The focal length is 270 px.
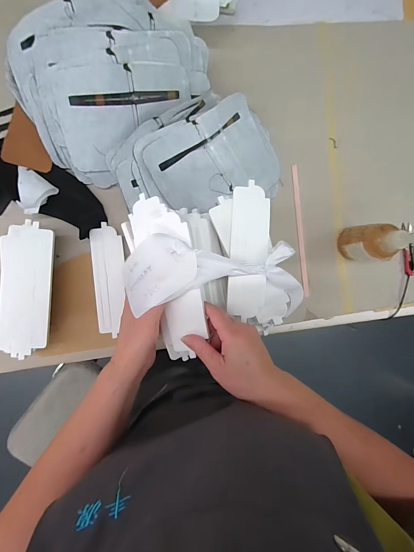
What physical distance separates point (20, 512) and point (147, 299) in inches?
9.51

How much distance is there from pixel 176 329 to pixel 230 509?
0.207 m

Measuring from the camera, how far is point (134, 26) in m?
0.361

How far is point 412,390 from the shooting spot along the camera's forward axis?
5.042ft

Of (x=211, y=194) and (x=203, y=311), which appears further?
(x=211, y=194)

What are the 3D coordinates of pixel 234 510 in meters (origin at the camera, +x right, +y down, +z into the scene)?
(0.017, 0.144, 0.167)

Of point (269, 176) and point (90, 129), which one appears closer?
point (90, 129)

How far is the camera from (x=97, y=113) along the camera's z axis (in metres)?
0.387

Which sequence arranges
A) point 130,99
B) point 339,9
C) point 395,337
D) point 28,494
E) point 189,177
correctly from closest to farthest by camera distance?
point 28,494 < point 130,99 < point 189,177 < point 339,9 < point 395,337

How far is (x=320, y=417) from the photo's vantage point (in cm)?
29.1

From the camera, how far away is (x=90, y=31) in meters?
0.349

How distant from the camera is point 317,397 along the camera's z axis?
0.311 m

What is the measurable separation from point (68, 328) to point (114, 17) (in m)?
0.459

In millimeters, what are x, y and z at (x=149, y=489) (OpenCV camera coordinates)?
(-43, 158, 202)

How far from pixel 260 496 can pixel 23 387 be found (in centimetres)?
236.7

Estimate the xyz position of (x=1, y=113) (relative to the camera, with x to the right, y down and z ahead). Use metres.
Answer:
(-0.331, -0.261, 0.439)

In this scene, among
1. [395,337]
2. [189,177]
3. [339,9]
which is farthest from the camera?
[395,337]

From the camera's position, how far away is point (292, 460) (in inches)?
8.32

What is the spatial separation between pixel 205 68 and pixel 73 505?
1.841ft

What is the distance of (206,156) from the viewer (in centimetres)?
44.8

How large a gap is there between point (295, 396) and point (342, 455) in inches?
2.60

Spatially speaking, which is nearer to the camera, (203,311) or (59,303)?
(203,311)

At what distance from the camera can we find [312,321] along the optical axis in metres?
0.533
